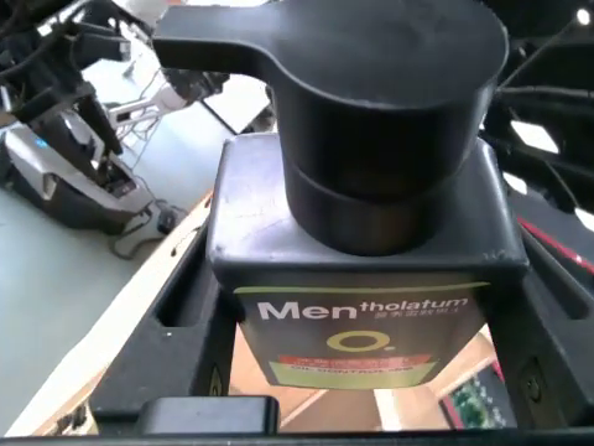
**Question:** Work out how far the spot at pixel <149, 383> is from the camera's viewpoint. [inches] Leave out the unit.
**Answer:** 2.6

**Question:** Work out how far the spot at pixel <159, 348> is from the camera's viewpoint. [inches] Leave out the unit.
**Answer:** 2.9

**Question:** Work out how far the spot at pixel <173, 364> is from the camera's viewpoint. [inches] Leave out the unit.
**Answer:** 2.7

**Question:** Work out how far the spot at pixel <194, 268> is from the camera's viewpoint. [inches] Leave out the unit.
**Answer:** 3.6

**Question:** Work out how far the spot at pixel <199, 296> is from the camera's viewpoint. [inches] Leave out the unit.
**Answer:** 3.4

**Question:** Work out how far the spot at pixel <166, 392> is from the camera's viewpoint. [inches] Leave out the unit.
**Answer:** 2.6

